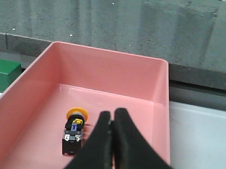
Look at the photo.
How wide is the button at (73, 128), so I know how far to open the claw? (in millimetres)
30mm
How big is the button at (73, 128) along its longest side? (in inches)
3.2in
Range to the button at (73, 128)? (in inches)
16.6in
